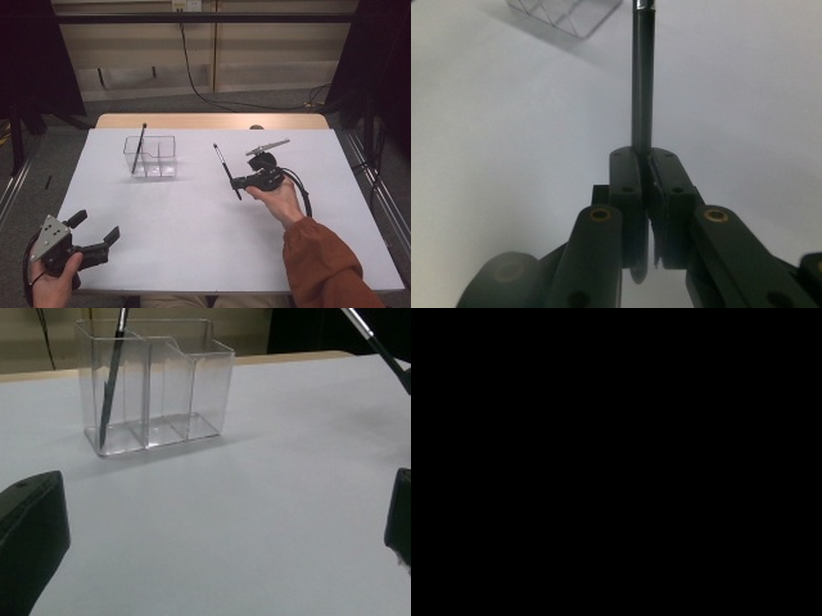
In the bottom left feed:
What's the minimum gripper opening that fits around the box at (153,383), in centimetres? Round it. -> 13 cm.
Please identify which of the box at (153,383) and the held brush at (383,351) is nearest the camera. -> The box.
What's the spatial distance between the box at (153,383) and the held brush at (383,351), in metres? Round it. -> 0.22 m.
